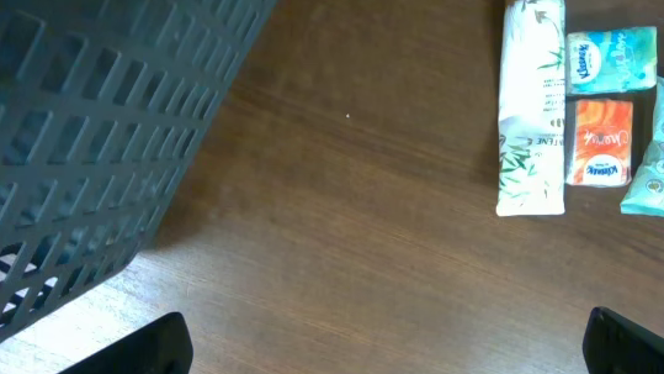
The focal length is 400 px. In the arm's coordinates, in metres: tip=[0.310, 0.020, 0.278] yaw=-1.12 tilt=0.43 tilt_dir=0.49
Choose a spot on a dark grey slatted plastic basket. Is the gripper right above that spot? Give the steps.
Dark grey slatted plastic basket: at (125, 41)
Spot straight below the gripper: (395, 217)
Error right in the image ~ -0.135 m
Error up in the image ~ 0.104 m
Image right, in the arm's axes = (cos(yaw), sin(yaw)) = (cos(-1.12), sin(-1.12)) = (0.436, -0.900)
Image up, in the arm's axes = (-sin(yaw), cos(yaw)) = (0.900, 0.436)
Move = error right * image right + error up * image up = -0.135 * (0.436, -0.900) + 0.104 * (0.900, 0.436) = (0.035, 0.167) m
Target = tip + move = (0.310, 0.020) + (0.035, 0.167) = (0.345, 0.187) m
Distance to move = sqrt(0.035**2 + 0.167**2) = 0.171 m
Lined up (within 0.02 m)? 0.171 >= 0.02, so no
